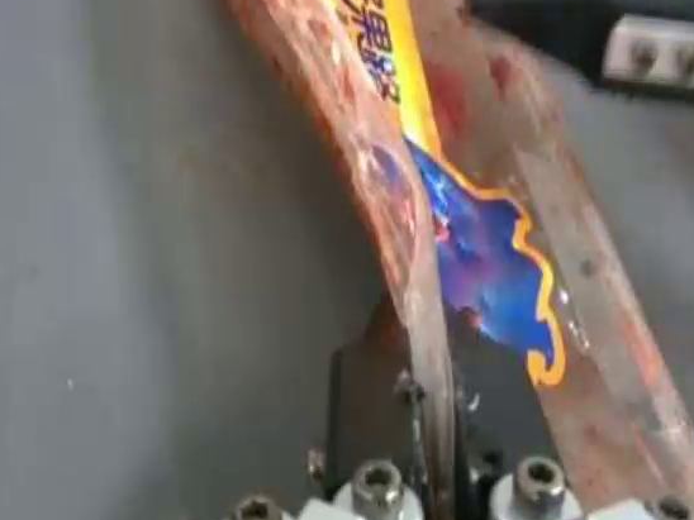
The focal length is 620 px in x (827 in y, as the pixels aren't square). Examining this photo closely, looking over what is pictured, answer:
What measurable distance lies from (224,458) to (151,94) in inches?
2.79

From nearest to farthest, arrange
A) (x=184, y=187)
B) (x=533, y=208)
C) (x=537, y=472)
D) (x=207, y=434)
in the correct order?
(x=537, y=472) → (x=207, y=434) → (x=184, y=187) → (x=533, y=208)

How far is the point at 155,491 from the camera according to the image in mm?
106

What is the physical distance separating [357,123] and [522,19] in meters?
0.054

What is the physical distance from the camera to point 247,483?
0.114 m

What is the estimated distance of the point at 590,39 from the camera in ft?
0.509

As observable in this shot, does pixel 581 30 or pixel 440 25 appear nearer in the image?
pixel 581 30

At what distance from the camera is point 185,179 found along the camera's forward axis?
14.2cm

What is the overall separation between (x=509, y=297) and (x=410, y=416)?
0.057 meters

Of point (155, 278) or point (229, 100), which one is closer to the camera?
point (155, 278)

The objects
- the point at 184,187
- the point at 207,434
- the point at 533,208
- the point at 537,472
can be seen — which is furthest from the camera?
the point at 533,208

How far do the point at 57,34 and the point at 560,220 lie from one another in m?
0.131

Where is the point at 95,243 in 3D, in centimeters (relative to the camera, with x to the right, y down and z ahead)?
(-5.0, -0.2, 12.5)

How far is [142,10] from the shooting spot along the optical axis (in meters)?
0.161

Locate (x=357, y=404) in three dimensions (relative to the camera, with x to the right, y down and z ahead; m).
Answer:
(0.002, 0.019, 0.109)

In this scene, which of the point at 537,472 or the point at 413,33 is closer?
the point at 537,472

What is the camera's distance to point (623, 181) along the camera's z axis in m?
0.220

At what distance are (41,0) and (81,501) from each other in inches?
3.69

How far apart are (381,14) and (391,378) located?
0.090 metres

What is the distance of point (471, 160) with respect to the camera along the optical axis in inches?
6.69

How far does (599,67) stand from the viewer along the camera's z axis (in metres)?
0.157

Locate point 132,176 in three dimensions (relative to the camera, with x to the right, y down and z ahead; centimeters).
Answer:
(-4.6, -1.3, 13.6)

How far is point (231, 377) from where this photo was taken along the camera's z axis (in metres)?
0.123
